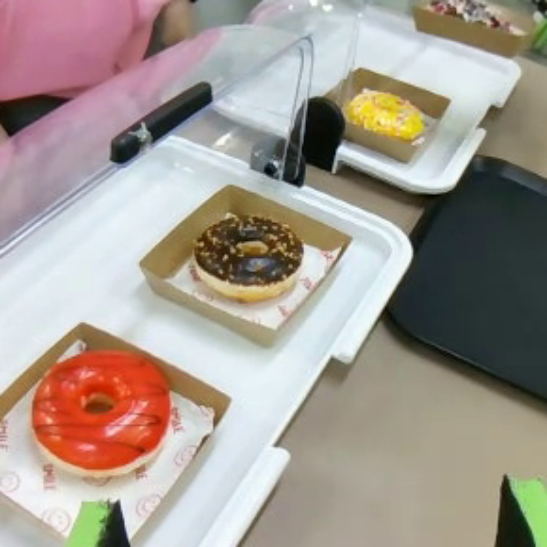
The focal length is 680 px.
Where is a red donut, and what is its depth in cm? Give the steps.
Location: (100, 404)
Edges: (33, 414), (168, 414)
Span in pixels = 168 - 33 = 135 px
Real span ≈ 8.9 cm
Distance from the camera = focal length * real span / span in pixels = 680 * 8.9 / 135 = 44.8 cm
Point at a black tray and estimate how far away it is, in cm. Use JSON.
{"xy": [532, 281], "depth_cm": 63.4}
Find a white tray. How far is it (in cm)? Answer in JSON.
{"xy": [89, 251], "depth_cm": 57.6}
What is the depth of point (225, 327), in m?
0.531
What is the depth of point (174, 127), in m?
0.372
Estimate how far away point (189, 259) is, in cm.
57.4
